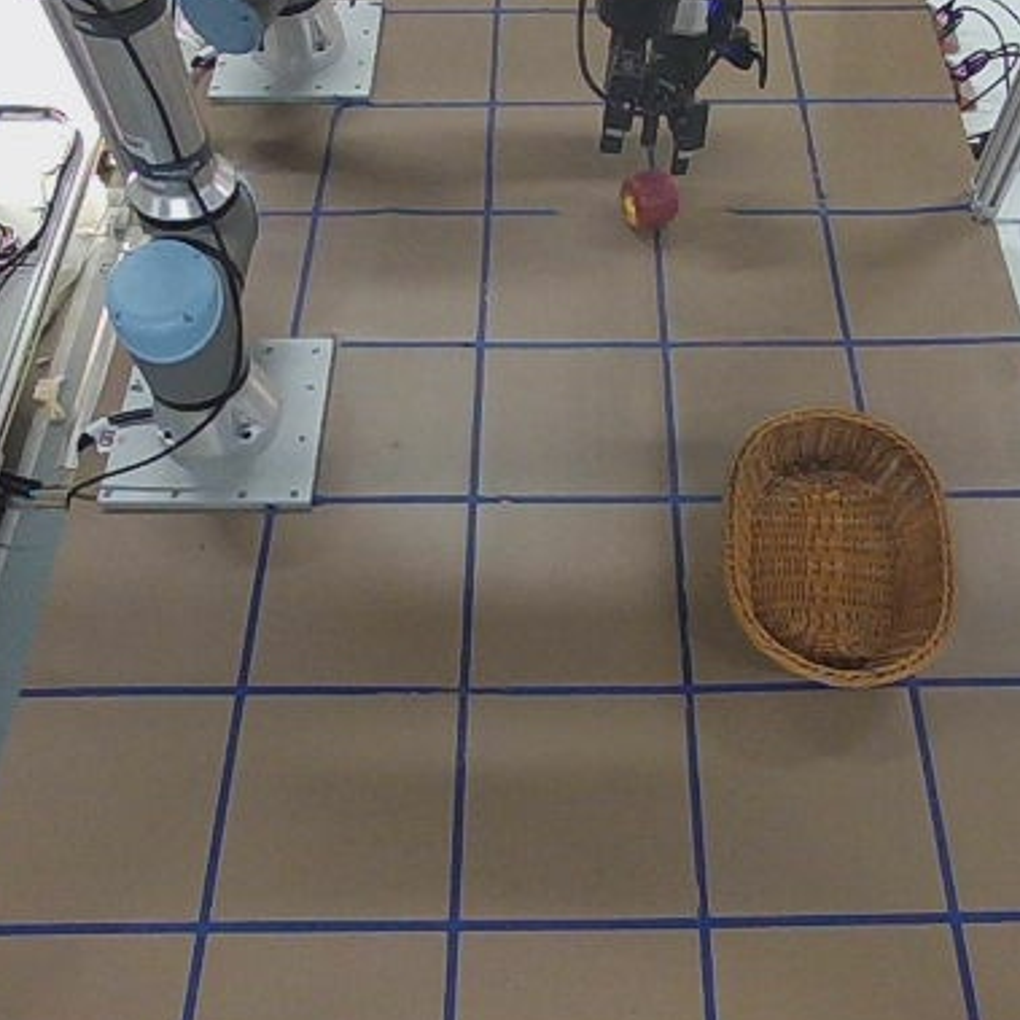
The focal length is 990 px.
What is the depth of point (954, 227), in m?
1.398
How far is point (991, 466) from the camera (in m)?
1.198
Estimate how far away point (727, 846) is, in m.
0.981
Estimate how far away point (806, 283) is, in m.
1.352
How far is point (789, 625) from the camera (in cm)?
108.0
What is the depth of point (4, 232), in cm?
229.7
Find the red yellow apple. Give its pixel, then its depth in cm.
(647, 197), 134.3 cm
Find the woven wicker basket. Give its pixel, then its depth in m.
(841, 547), 1.126 m
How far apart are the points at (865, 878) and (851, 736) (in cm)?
14.4
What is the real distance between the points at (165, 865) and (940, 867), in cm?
75.9
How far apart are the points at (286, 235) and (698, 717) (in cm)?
88.8
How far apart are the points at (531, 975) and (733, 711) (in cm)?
33.2
